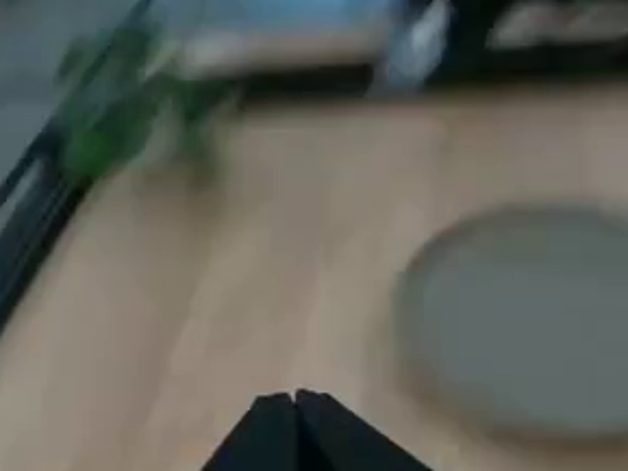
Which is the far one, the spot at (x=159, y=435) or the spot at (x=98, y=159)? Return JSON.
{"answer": "spot at (x=98, y=159)"}
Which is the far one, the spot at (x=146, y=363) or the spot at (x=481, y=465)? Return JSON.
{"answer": "spot at (x=146, y=363)"}
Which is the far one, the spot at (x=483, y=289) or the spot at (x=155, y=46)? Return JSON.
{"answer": "spot at (x=155, y=46)"}
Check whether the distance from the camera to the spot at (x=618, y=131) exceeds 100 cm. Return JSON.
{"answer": false}
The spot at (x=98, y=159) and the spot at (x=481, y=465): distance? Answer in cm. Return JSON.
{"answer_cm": 41.2}
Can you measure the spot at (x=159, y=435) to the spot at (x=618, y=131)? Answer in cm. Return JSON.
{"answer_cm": 45.2}
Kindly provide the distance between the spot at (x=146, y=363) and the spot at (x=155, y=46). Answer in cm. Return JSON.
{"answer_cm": 31.3}
